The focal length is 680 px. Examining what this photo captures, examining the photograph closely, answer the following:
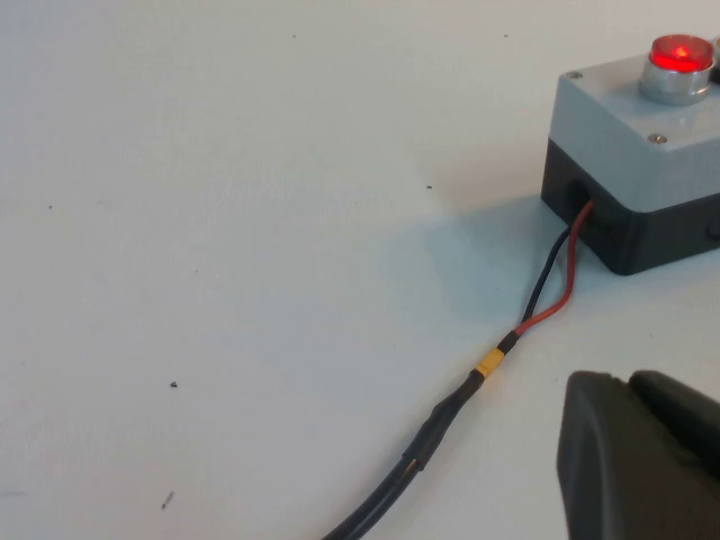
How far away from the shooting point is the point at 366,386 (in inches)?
10.84

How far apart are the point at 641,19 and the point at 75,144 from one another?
39.8cm

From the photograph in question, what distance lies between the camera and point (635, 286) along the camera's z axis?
11.80 inches

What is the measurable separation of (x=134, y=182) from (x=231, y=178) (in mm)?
59

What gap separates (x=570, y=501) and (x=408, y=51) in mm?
432

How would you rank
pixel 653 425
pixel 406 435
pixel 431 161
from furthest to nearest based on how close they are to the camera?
pixel 431 161
pixel 406 435
pixel 653 425

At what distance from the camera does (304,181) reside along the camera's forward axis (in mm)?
387

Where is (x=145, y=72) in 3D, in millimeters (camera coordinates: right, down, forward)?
(-163, -154, 518)

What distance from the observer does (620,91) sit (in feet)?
0.957

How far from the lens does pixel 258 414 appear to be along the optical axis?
27.1 cm

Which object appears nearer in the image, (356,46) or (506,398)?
(506,398)

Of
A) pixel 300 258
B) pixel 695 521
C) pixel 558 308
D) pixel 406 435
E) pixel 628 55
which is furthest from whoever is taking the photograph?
pixel 628 55

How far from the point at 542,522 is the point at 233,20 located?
19.07 inches

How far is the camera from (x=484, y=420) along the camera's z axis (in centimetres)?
25.8

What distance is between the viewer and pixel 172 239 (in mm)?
361

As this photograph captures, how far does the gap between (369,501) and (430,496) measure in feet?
0.070

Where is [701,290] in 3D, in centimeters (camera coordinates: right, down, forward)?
(14.4, 0.6, 29.4)

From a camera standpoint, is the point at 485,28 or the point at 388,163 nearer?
the point at 388,163

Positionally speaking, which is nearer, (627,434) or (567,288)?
(627,434)

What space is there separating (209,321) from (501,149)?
191 mm

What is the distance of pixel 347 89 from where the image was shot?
464 mm

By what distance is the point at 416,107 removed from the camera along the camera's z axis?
43.5cm

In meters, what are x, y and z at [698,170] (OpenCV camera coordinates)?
(0.131, -0.042, 0.270)
